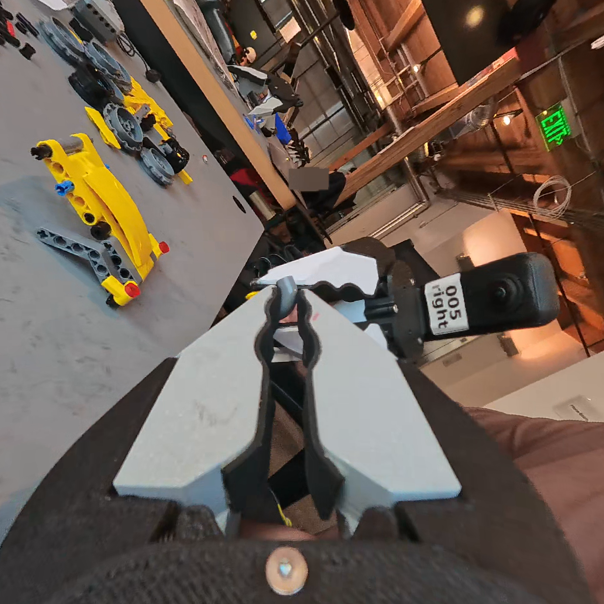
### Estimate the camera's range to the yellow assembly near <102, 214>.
About 7.3 in

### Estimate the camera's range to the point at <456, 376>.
About 187.4 in

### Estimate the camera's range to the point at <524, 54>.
About 136.7 in

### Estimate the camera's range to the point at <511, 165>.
About 194.4 in

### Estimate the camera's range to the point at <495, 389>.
About 169.5 in

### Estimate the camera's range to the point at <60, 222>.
About 7.6 in

